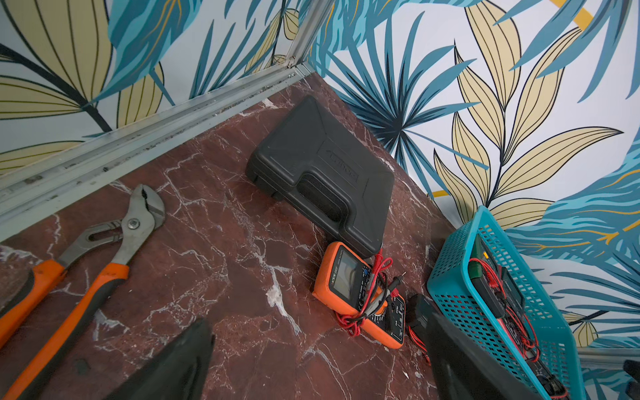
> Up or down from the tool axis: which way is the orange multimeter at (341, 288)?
To aim directly at the orange multimeter at (341, 288), the end effector must shift, in its own frame, down.
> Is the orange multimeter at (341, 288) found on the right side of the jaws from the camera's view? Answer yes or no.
Yes.
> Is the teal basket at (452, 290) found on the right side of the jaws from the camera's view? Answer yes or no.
Yes.
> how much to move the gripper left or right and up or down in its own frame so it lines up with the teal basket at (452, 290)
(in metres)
In the gripper's frame, pointing the fingers straight at the teal basket at (452, 290) calls for a shift of 0.240 metres right and 0.233 metres down.
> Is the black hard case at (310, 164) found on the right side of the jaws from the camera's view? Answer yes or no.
No.
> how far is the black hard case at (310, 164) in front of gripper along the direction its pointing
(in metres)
The black hard case at (310, 164) is 0.257 metres ahead.
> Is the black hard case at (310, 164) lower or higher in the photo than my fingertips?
The black hard case at (310, 164) is higher in the photo.
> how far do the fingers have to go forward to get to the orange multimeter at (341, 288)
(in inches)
6.1 inches.
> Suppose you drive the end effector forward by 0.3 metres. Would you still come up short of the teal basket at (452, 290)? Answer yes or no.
No.
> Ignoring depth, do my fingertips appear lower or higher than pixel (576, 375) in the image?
In the image, the fingertips appear higher than pixel (576, 375).
